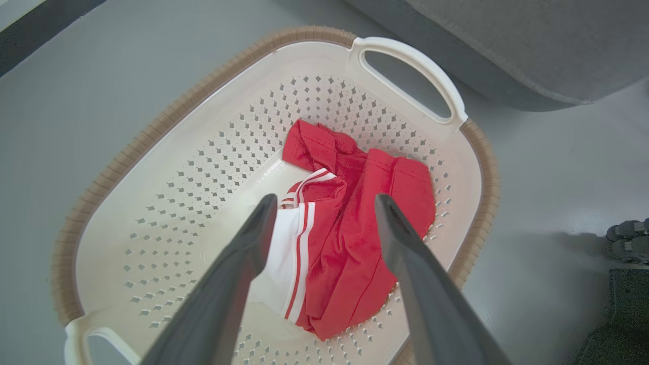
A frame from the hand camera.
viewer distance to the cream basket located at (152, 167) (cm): 19.1
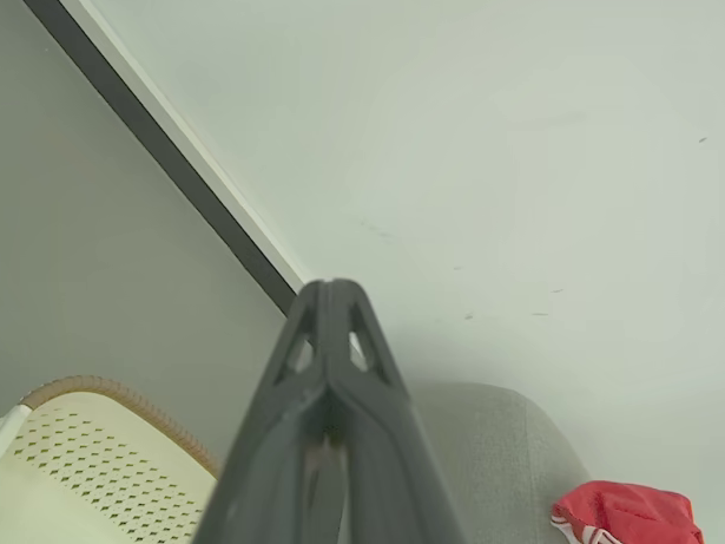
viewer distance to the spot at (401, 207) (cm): 73.0
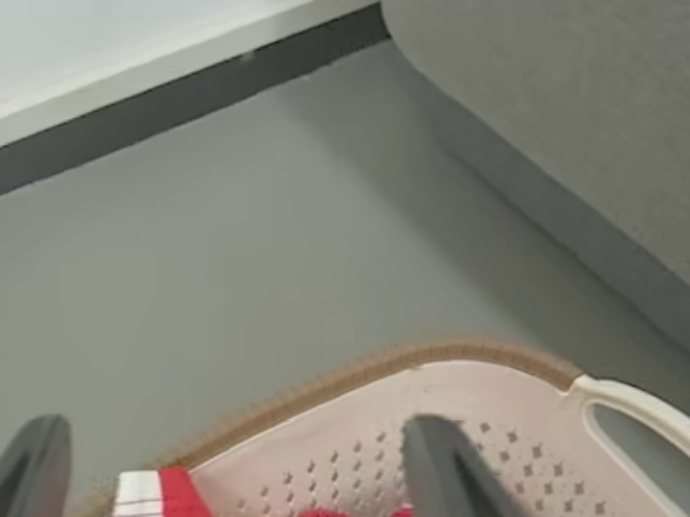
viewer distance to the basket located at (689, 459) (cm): 36.8
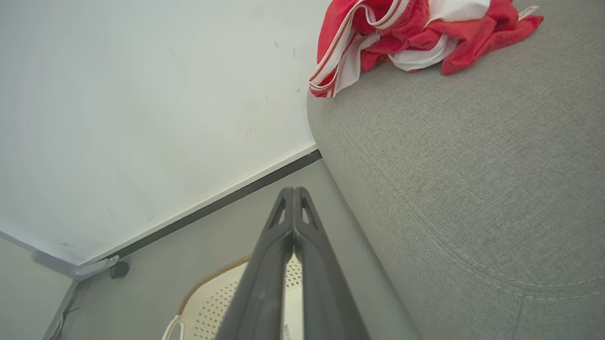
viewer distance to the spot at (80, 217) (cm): 76.1
